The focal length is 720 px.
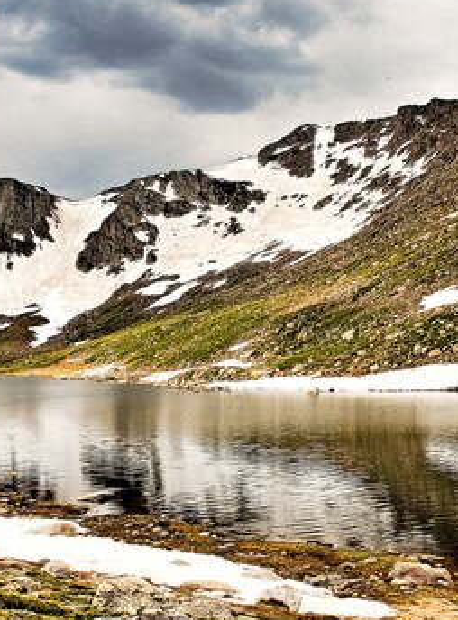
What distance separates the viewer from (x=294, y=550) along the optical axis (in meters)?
42.6

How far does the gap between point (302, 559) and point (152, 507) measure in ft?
57.1

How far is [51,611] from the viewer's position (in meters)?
27.5

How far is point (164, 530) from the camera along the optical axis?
157 feet

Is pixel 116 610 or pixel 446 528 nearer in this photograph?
pixel 116 610

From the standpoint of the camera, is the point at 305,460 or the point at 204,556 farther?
the point at 305,460

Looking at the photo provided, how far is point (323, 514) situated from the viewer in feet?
168

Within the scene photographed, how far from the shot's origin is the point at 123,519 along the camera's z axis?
166 ft

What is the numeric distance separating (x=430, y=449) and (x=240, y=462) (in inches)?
777

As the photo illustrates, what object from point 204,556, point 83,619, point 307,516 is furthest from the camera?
point 307,516

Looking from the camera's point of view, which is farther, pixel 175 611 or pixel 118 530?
pixel 118 530

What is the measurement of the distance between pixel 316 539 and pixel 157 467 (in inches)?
1125

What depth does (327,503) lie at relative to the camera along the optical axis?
54237mm

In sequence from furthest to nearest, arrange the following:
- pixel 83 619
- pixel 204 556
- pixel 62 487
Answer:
1. pixel 62 487
2. pixel 204 556
3. pixel 83 619

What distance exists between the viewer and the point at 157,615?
26846 mm

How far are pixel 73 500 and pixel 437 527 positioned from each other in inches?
1106

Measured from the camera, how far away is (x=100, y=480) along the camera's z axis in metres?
65.1

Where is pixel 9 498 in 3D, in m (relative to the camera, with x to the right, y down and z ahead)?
(-17.88, 15.51, 57.53)

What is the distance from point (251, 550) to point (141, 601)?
574 inches

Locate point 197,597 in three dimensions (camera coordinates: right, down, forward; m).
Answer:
(-1.43, 12.99, 31.88)

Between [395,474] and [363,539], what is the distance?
18.9 meters

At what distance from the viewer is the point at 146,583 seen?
3323 cm

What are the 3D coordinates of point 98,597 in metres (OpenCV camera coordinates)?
(-5.48, 12.13, 29.57)
